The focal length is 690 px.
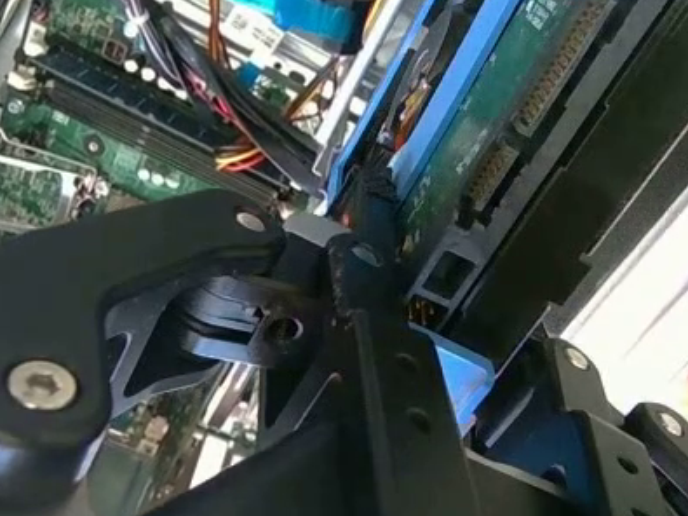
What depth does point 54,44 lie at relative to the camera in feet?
1.163

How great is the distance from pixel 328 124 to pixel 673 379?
345 millimetres

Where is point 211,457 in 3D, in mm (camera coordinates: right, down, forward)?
(-91, 138, 481)

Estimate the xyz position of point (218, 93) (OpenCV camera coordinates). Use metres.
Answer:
(-0.053, -0.070, 0.302)

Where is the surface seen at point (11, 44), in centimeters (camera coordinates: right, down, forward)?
(-17.3, -11.1, 37.1)

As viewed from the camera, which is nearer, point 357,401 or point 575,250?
point 357,401

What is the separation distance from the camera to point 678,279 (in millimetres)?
421

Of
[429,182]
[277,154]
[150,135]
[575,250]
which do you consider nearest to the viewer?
[575,250]

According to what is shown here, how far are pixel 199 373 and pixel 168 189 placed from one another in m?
0.308

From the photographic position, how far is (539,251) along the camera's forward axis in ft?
0.368

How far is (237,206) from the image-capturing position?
0.113m

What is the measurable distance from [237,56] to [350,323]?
248mm

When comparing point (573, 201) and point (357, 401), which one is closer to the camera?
point (357, 401)

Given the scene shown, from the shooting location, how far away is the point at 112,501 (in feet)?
1.397

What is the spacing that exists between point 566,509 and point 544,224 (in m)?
0.045

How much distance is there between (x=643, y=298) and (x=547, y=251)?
0.355m

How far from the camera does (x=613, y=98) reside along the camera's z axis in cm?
9.9

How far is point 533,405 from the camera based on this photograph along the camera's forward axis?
4.53 inches

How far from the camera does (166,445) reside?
0.459 meters

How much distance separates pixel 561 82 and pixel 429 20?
82mm

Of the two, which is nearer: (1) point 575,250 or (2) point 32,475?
(2) point 32,475

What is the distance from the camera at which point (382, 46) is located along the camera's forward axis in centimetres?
22.0

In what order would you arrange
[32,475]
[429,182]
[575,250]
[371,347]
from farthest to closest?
[429,182] > [575,250] > [371,347] > [32,475]
